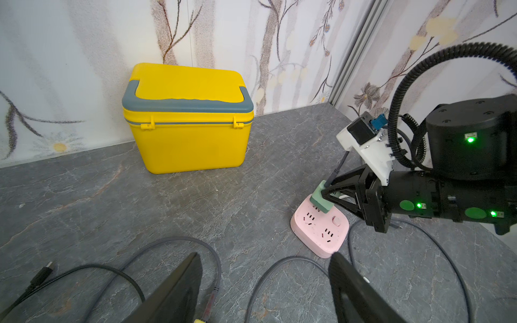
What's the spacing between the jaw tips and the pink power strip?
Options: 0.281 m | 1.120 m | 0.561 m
0.281 m
